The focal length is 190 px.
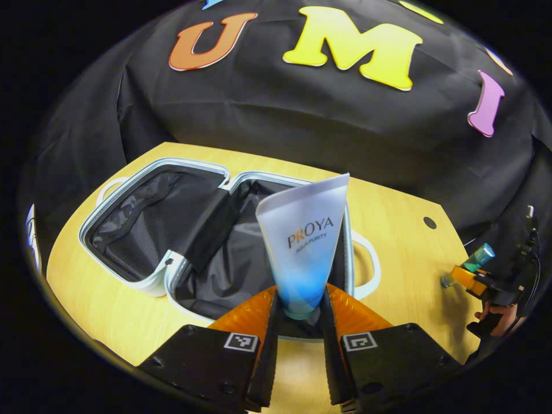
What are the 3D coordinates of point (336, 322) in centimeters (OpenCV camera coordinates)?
(3.0, 7.2, 7.7)

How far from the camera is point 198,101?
0.449m

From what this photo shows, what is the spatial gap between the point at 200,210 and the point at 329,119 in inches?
15.32

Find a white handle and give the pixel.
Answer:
[370, 270]

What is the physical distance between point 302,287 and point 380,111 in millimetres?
484

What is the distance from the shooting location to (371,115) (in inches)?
14.36

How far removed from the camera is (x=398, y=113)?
0.334 m

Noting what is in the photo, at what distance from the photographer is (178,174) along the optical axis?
39.0 cm

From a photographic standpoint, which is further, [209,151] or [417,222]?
[209,151]

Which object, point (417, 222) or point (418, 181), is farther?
point (418, 181)

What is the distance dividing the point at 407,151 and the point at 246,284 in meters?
0.540

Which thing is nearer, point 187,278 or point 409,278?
point 187,278

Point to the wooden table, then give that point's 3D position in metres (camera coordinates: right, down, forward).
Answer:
(398, 230), at (0.294, 0.065, 0.368)

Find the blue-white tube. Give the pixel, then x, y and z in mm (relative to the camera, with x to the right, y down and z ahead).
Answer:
(305, 241), at (13, 18, 80)

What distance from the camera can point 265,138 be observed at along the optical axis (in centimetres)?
49.8

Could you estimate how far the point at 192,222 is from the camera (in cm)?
25.6

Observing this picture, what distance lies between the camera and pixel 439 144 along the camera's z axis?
0.338m

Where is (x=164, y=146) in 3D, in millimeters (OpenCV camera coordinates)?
(-446, -263, 581)

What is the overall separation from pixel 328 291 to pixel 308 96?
472 mm

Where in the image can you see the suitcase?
(157, 284)

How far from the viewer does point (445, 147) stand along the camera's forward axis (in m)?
0.336
